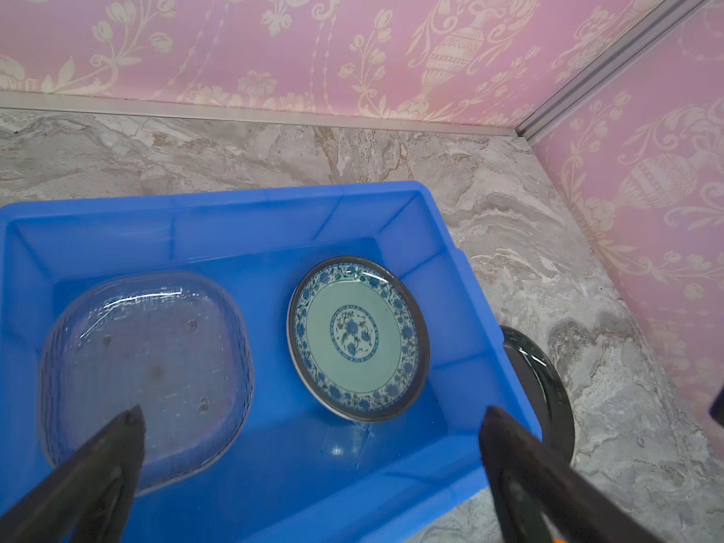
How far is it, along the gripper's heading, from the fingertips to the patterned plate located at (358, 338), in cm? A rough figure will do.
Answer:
20 centimeters along the approach axis.
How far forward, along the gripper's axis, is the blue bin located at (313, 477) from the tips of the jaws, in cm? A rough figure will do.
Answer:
Approx. 11 centimeters.
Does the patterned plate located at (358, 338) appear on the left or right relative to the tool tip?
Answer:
Confirmed: right.
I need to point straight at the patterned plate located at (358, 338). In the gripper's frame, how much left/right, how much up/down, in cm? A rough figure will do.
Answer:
Move 5 centimeters right and 16 centimeters down.
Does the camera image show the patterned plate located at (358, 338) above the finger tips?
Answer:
Yes.
